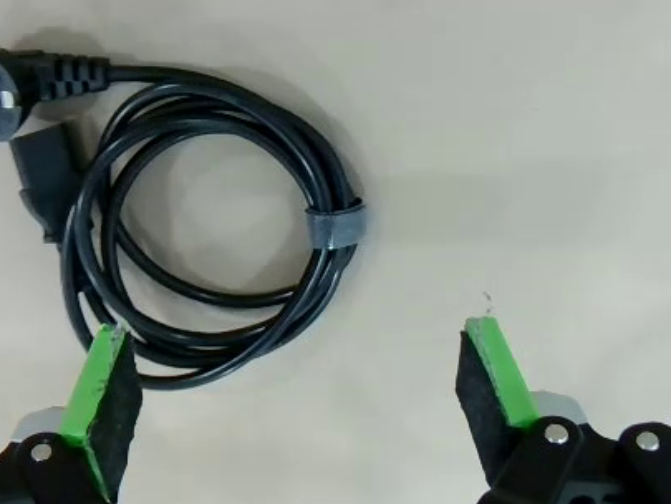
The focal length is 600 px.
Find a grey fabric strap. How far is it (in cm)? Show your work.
Position in the image: (335, 229)
Endpoints: (308, 231), (365, 222)
Size in pixels = sqrt((365 - 308)^2 + (231 - 222)^2) = 58 px
Physical size: about 2.1 cm
Distance = focal length * physical size / size in pixels = 600 * 2.1 / 58 = 21.7 cm
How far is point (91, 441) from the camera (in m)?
0.10
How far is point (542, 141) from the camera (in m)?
0.22
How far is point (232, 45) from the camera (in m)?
0.21
